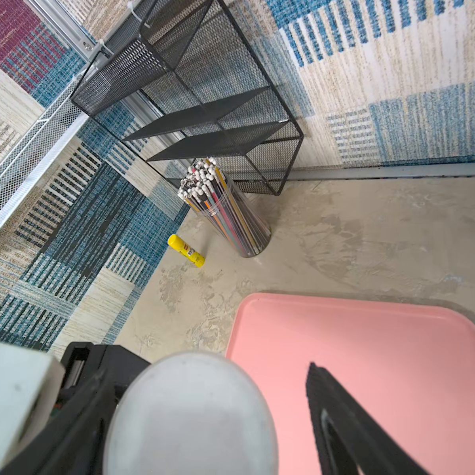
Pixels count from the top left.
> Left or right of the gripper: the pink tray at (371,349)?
right
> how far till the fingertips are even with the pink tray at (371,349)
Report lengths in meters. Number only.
0.174
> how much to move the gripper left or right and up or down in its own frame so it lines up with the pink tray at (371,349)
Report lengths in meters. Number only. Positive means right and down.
0.194, 0.175
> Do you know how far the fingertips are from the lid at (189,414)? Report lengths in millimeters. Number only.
11
